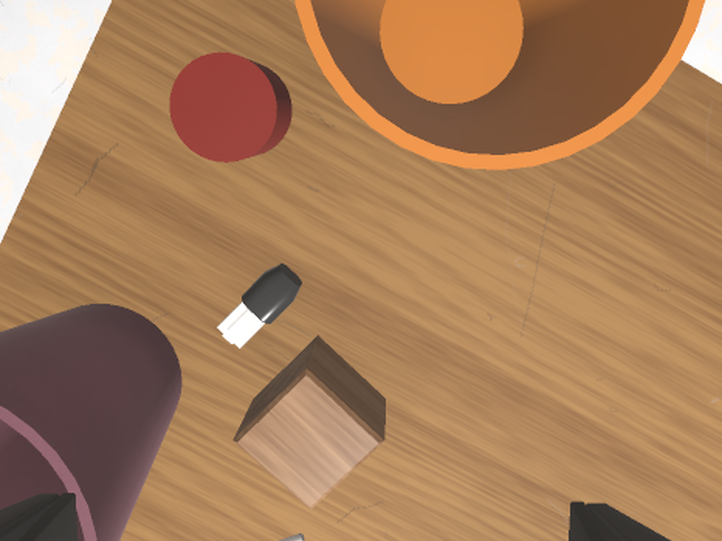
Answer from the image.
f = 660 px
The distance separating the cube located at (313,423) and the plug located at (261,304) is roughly 5 centimetres.
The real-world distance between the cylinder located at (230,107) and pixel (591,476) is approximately 20 centimetres.
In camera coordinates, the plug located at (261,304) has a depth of 24 centimetres.
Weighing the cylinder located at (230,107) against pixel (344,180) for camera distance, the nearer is the cylinder located at (230,107).
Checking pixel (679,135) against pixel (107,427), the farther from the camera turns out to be pixel (679,135).
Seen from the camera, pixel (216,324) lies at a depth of 26 centimetres.
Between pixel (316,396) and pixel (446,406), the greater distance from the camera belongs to pixel (446,406).
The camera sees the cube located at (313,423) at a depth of 23 centimetres.
